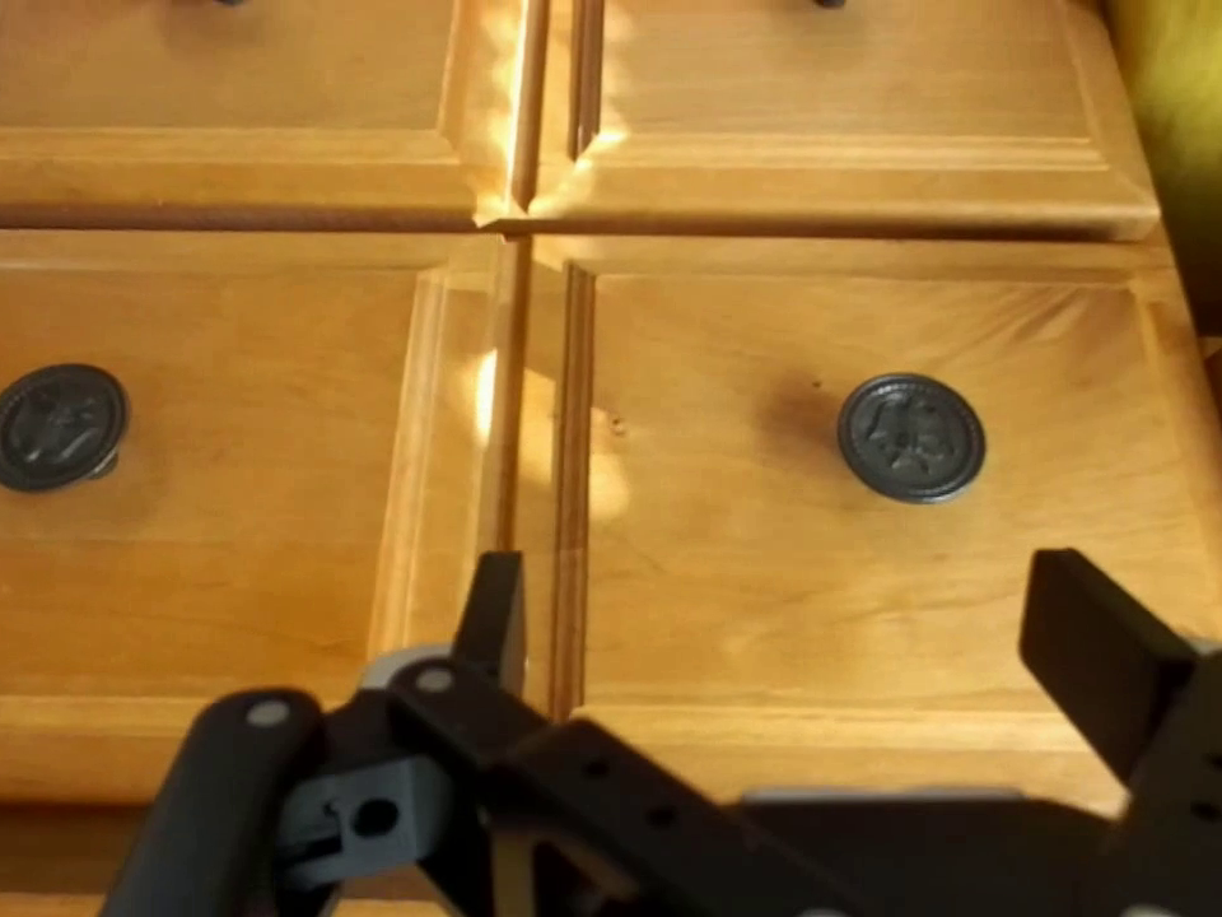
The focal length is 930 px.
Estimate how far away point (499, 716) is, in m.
0.106
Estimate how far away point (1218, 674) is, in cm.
11.4
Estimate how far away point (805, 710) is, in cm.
19.2
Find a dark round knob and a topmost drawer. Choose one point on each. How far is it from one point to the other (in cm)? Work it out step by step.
Dark round knob: at (910, 437), depth ≈ 19.7 cm
Topmost drawer: at (714, 343), depth ≈ 23.0 cm
Gap across the image ≈ 4.5 cm
Depth gap = 23.0 − 19.7 = 3.3 cm
Total distance = √(gap across the image² + depth gap²) = √(4.5² + 3.3²) = 5.6 cm
